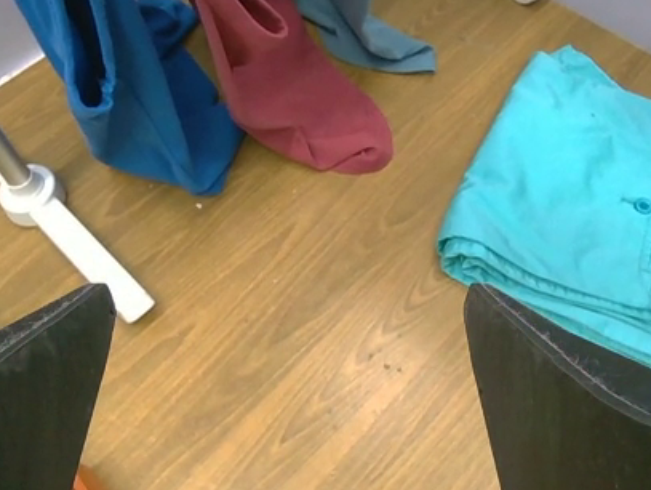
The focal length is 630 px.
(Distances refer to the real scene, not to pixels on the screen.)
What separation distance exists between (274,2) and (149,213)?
0.30 m

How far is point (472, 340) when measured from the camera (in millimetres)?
146

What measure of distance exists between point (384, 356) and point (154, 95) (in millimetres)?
293

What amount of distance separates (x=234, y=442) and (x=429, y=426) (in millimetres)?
160

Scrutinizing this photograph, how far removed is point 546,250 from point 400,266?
0.427 ft

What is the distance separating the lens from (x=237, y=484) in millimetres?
503

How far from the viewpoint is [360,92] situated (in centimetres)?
66.6

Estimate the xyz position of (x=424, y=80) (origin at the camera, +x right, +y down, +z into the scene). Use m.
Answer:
(0.110, -0.182, 0.689)

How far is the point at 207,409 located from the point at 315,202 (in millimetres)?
220

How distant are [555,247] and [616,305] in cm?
6.9

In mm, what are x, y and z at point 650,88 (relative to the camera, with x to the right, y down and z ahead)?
(352, -169, 675)

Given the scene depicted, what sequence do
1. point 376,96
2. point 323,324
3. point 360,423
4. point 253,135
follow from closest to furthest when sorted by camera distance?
1. point 360,423
2. point 323,324
3. point 253,135
4. point 376,96

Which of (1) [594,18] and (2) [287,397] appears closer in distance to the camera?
(2) [287,397]

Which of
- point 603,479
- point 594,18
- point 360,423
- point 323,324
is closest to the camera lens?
point 603,479

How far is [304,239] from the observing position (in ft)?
1.98

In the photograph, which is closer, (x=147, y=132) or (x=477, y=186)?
(x=147, y=132)

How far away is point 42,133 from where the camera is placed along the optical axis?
67.0 centimetres

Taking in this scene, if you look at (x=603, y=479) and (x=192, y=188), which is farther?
(x=192, y=188)

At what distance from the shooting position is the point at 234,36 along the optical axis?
1.501ft

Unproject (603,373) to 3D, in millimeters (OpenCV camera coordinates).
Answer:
(40, 19, 91)

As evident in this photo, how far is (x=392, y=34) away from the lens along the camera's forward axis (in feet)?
2.32

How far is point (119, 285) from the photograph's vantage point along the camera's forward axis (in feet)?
1.84

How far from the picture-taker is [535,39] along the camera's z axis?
71.2cm
